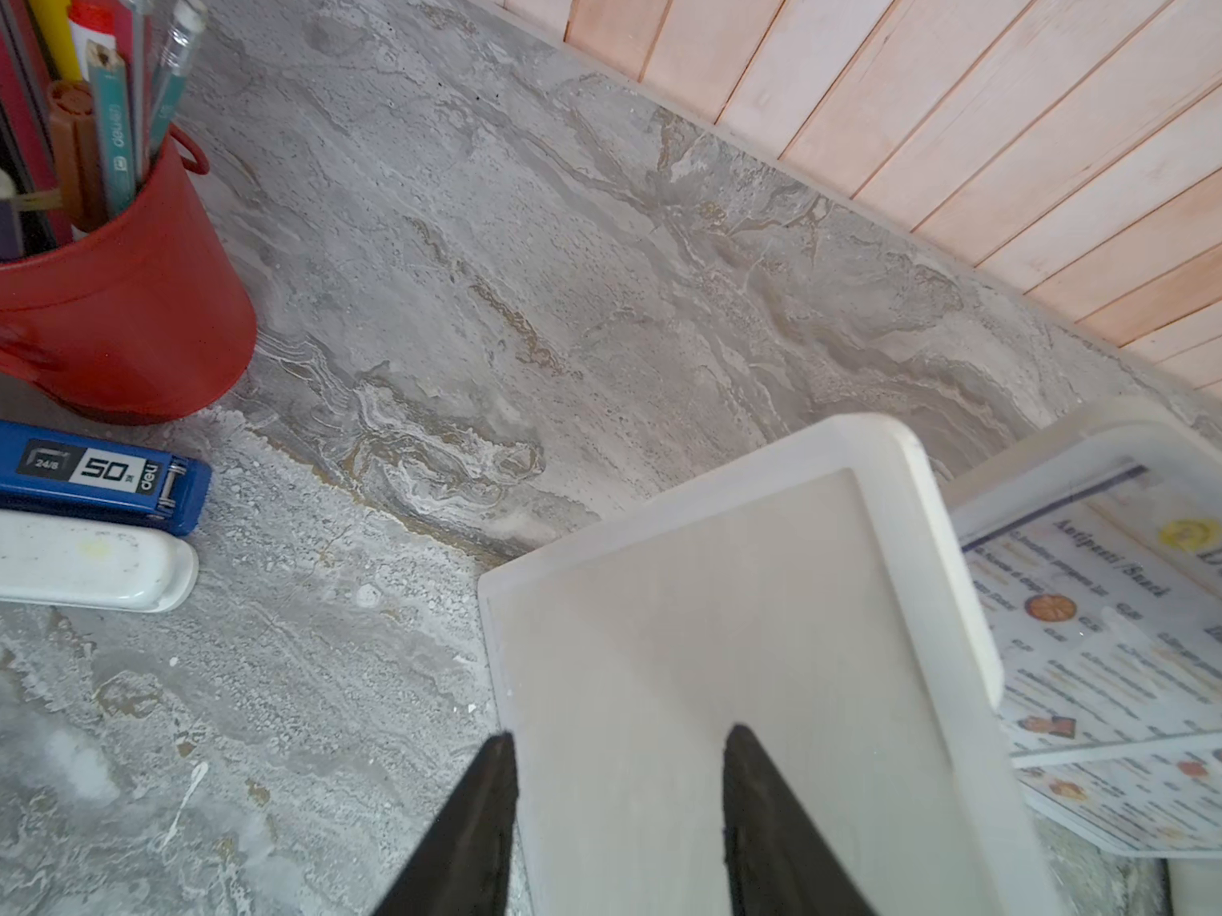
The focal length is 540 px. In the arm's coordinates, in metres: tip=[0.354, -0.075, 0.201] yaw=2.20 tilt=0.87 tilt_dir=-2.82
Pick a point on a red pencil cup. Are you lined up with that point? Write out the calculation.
Red pencil cup: at (117, 320)
Where the gripper would land if it went straight down: (495, 692)
Error right in the image ~ -0.144 m
Error up in the image ~ 0.118 m
Image right, in the arm's axes = (cos(yaw), sin(yaw)) = (cos(2.20), sin(2.20)) = (-0.589, 0.808)
Image up, in the arm's axes = (-sin(yaw), cos(yaw)) = (-0.808, -0.589)
Move = error right * image right + error up * image up = -0.144 * (-0.589, 0.808) + 0.118 * (-0.808, -0.589) = (-0.011, -0.186) m
Target = tip + move = (0.354, -0.075) + (-0.011, -0.186) = (0.343, -0.261) m
Length of the move = sqrt((-0.011)**2 + (-0.186)**2) = 0.186 m
Lined up (within 0.02 m)? 0.186 >= 0.02, so no
